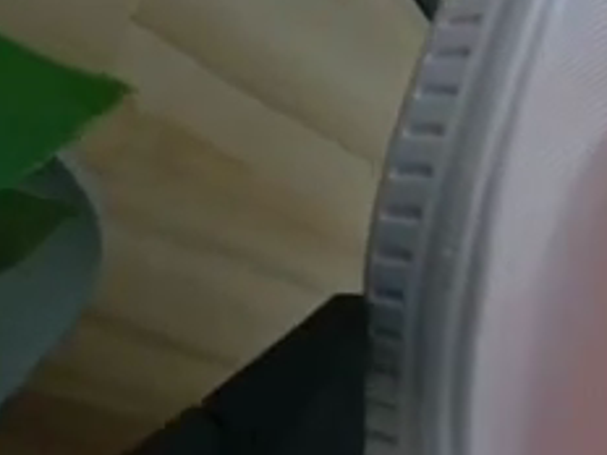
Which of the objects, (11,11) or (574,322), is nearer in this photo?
(574,322)

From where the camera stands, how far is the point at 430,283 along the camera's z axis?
107mm

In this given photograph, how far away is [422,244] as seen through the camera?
0.356ft

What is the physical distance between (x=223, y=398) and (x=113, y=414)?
213 millimetres

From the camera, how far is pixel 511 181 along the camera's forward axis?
109 millimetres

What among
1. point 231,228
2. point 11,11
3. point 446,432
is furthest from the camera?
point 231,228

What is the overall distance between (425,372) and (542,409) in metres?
0.02

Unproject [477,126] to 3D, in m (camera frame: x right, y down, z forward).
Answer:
(0.023, -0.013, 0.109)

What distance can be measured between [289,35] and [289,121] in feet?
0.10

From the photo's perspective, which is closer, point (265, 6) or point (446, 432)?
point (446, 432)

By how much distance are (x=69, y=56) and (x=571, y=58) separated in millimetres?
182

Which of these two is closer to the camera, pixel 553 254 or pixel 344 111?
pixel 553 254

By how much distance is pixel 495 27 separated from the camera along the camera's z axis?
0.11 m

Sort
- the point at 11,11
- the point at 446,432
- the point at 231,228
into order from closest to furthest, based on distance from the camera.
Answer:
1. the point at 446,432
2. the point at 11,11
3. the point at 231,228

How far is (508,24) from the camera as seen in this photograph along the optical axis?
0.371 feet

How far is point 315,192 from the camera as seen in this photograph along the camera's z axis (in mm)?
330

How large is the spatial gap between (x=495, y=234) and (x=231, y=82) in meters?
0.21

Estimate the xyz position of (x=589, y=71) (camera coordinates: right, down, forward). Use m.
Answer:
(0.043, -0.023, 0.121)

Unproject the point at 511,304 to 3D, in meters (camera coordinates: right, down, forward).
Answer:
(0.028, 0.010, 0.110)

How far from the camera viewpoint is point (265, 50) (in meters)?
0.31

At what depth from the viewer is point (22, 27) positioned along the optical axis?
0.829ft

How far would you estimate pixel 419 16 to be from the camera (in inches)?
14.31

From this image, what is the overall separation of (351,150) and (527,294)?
232 millimetres
